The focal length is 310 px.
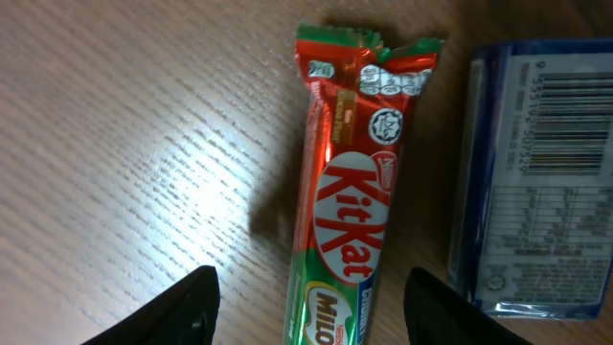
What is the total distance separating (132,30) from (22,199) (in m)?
0.08

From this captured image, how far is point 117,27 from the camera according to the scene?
9.6 cm

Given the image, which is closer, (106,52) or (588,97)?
(588,97)

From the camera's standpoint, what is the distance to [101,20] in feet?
0.32

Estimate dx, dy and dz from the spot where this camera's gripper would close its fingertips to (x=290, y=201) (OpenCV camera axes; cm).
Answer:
(-0.5, -2.4, 1.4)

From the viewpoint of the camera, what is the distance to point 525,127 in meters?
0.08

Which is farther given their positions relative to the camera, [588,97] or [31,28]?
[31,28]

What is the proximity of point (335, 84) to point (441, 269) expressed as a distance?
0.08 meters

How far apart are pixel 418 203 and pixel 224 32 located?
3.30 inches

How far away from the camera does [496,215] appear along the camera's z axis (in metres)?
0.08

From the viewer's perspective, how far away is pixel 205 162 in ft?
0.35

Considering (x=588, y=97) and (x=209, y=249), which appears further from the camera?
(x=209, y=249)

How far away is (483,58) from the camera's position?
81mm

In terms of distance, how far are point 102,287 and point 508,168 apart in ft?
0.49

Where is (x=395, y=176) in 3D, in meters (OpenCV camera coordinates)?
(0.025, 0.001, 0.089)

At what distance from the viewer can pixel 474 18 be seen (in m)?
0.09

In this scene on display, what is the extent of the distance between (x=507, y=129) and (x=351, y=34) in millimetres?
47

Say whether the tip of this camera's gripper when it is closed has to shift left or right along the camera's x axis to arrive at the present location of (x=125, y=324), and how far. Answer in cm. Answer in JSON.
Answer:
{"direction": "left", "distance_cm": 3.5}

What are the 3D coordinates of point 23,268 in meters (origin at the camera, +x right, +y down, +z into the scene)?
(-0.115, 0.039, 0.124)

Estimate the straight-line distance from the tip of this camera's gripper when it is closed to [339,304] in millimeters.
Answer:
13

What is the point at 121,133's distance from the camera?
0.11m

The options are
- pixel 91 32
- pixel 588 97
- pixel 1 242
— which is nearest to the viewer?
pixel 588 97

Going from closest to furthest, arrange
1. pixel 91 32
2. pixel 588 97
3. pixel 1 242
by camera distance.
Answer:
pixel 588 97 < pixel 91 32 < pixel 1 242

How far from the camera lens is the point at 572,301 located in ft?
0.29

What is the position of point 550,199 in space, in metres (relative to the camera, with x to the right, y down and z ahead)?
(0.063, 0.007, 0.080)

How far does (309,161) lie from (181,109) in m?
0.05

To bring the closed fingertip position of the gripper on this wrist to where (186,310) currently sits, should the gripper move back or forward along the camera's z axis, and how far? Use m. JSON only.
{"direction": "back", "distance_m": 0.020}
